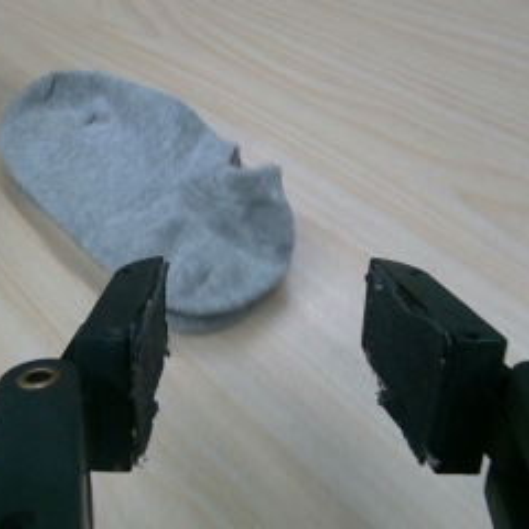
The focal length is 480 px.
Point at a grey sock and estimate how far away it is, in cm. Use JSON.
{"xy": [128, 170], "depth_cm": 21.6}
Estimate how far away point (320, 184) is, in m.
0.22
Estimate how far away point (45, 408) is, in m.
0.06
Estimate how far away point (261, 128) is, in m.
0.24
